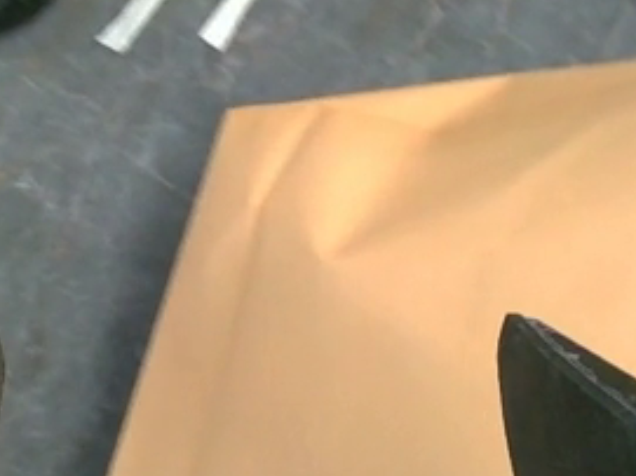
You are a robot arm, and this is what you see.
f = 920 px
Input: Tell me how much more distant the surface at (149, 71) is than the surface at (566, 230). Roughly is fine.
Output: 24 centimeters.
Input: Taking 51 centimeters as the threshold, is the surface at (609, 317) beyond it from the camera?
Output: No.
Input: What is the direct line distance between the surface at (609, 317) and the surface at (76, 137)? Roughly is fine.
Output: 32 centimeters.
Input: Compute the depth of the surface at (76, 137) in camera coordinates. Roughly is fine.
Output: 47 centimeters.
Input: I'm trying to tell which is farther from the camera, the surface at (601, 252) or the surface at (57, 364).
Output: The surface at (57, 364).
